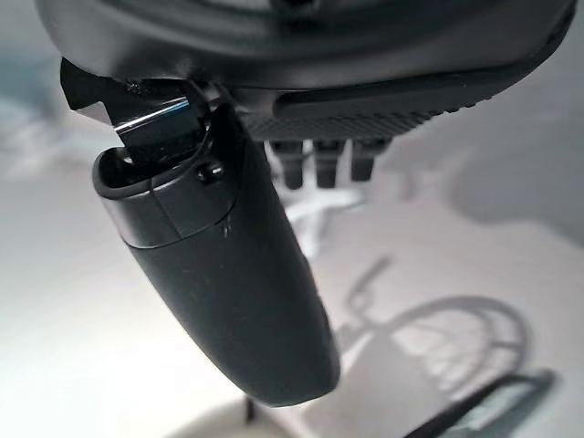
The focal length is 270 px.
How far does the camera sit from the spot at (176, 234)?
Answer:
Around 6.4 cm.
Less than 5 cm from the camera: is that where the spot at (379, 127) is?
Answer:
No.
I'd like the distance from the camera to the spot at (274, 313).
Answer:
Around 7.8 cm.
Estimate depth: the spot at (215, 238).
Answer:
Around 6.6 cm.
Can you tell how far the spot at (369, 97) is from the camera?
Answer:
Around 6.2 cm.
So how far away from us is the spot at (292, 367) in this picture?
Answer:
Around 8.7 cm.
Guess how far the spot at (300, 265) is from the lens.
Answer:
Around 8.3 cm.
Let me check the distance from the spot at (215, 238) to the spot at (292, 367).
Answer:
Around 5.0 cm.
